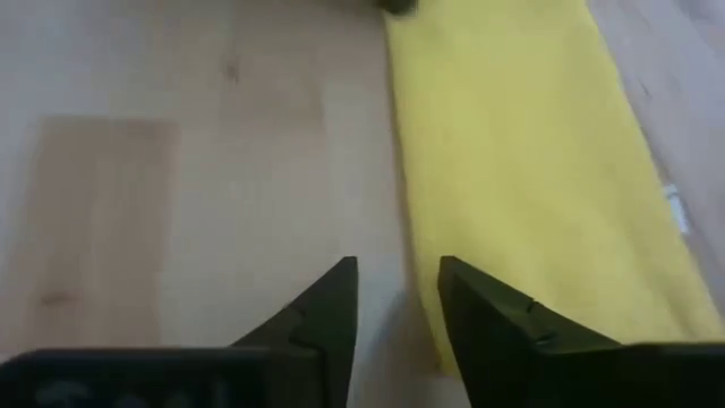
alignment move for the yellow towel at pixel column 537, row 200 (mm)? A rough figure will do. Leave out the unit. Positive means right and up.
57, 7

How far forward must the end effector still travel before its fingertips draw even with the yellow towel (mm)? A rough figure will do. Leave out the unit.
39

